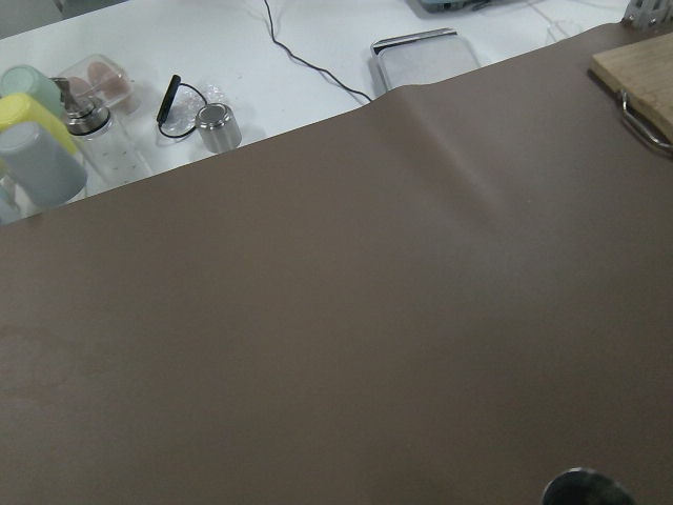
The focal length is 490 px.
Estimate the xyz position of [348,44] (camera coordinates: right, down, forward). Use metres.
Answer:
(0.020, -0.367, 0.853)

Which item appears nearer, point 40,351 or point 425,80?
point 40,351

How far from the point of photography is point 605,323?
1.341ft

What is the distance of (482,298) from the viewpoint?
1.428 feet

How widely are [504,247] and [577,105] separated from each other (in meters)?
0.22

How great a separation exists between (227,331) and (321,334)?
87 millimetres

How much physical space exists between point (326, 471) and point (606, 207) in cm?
35.6

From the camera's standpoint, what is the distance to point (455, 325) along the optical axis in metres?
0.42

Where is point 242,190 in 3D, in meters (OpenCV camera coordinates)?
(-0.105, -0.071, 0.543)

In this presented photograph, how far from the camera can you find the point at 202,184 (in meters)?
0.56

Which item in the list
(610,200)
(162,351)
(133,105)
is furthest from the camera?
(133,105)

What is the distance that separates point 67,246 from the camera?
1.733ft

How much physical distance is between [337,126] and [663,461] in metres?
0.45

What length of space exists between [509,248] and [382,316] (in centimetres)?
13.8

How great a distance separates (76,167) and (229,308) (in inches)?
12.01

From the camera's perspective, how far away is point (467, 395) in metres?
0.39

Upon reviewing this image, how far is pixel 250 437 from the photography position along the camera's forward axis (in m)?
0.39

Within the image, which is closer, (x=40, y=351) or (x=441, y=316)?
(x=441, y=316)

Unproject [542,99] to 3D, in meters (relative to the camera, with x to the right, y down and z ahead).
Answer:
(0.237, -0.180, 0.565)

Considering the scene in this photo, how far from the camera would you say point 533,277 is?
17.34 inches

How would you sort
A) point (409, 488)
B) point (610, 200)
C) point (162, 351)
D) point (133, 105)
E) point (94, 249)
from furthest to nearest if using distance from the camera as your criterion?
point (133, 105) > point (94, 249) > point (610, 200) > point (162, 351) > point (409, 488)

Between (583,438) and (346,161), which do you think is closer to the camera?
(583,438)

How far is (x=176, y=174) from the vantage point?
57.0 cm
